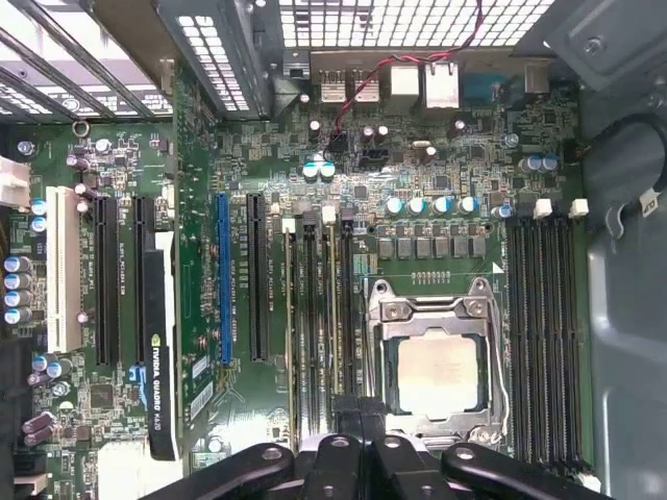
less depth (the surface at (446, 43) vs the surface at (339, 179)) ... The surface at (446, 43).
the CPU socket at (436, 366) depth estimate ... 223 millimeters.
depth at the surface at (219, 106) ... 208 millimeters.
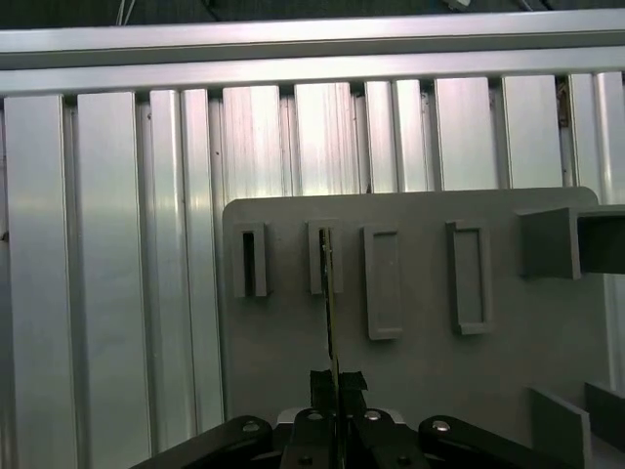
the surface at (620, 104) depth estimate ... 223 millimeters.
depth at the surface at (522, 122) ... 220 millimeters.
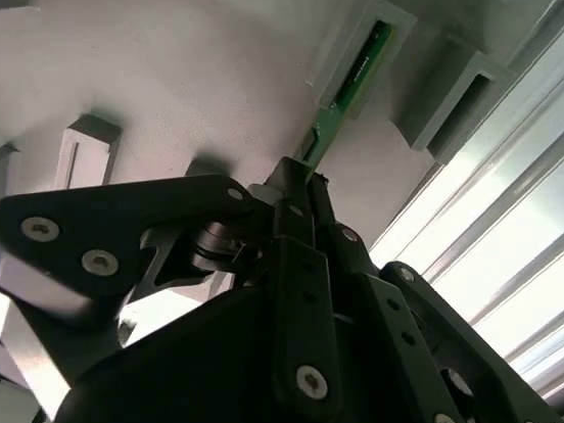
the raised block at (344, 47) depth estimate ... 133 millimeters.
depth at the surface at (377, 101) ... 151 millimeters.
